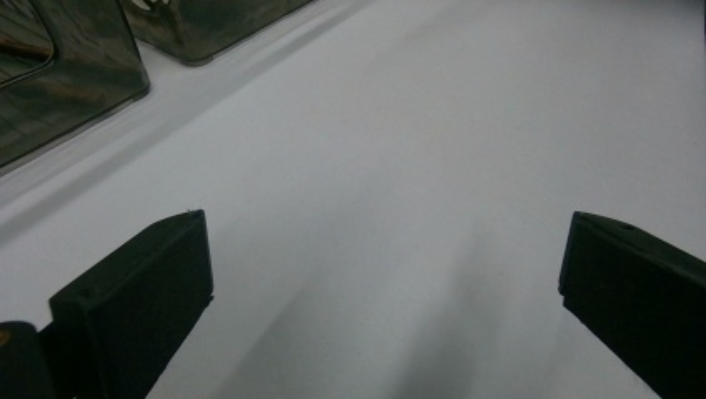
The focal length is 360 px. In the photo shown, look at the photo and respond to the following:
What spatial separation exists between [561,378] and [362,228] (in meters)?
0.085

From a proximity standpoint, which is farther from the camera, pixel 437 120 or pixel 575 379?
pixel 437 120

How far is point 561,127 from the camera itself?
0.198 metres

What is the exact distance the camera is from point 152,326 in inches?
2.48

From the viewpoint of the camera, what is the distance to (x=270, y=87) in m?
0.196

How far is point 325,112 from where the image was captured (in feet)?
0.614

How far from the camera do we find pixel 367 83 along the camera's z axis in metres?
0.206

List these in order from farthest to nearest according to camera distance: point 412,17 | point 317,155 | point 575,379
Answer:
point 412,17 > point 317,155 > point 575,379

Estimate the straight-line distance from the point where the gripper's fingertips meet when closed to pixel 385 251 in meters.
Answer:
0.030

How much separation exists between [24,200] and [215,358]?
103 mm

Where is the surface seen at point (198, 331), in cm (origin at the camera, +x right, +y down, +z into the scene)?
(-5.0, 4.3, 11.6)

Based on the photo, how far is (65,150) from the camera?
15.7 cm

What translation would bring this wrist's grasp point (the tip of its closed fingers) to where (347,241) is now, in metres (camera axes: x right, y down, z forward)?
(-0.012, 0.009, 0.028)

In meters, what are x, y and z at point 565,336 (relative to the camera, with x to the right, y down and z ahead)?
(0.074, 0.048, 0.126)

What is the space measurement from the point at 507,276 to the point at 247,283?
0.097 metres

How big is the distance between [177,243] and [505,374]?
10.7cm

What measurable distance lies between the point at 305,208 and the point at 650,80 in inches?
9.68

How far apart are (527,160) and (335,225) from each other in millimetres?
103

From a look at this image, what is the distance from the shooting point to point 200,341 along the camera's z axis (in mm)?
114

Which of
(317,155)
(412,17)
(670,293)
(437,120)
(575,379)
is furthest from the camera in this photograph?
(412,17)

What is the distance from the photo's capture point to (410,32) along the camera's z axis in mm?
246

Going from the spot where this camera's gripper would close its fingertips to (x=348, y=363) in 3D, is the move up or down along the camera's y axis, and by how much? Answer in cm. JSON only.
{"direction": "down", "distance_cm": 4.5}

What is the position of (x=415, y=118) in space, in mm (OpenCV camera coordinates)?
(33, -42, 190)

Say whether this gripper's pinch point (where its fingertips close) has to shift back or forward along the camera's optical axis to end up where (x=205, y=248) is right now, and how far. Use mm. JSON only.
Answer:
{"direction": "back", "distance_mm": 33}

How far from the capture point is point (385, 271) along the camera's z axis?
5.31 inches

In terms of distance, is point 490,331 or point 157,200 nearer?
point 490,331

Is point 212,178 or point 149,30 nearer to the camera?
point 212,178
